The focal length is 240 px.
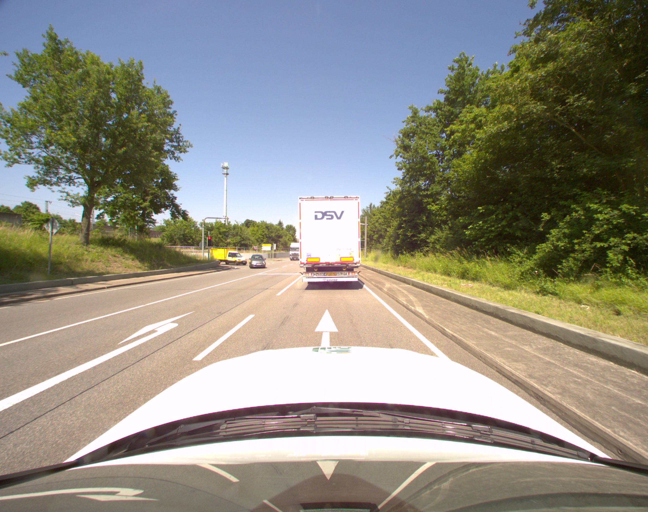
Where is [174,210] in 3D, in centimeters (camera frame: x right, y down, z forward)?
(-1774, -502, 2786)

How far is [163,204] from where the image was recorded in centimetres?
2830

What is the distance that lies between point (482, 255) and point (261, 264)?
2121 centimetres

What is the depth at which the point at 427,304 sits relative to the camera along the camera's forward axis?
666 cm

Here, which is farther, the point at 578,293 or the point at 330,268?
the point at 330,268

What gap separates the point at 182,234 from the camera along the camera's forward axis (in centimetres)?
5326

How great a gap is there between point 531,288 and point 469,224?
714 cm

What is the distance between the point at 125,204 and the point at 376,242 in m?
29.9

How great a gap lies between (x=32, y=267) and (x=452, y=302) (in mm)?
17808

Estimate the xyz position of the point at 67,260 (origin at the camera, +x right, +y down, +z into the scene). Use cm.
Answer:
(-1395, 30, 1296)

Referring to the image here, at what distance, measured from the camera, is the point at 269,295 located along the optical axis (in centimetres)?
911

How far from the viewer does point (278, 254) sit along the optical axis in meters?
71.0

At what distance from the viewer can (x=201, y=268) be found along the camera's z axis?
71.1ft

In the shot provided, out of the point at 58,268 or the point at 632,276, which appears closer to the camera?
the point at 632,276

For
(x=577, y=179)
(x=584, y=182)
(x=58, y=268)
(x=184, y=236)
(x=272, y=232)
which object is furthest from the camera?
(x=272, y=232)

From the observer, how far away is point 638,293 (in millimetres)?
4724

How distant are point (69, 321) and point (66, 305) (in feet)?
9.63

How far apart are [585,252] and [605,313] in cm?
240

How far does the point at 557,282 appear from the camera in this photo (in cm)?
595

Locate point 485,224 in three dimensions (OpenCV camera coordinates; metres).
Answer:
(6.29, -1.20, 9.72)

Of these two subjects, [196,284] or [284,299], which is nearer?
[284,299]

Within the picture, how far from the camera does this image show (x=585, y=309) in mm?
4871

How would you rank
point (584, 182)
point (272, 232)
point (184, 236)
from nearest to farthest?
point (584, 182) < point (184, 236) < point (272, 232)
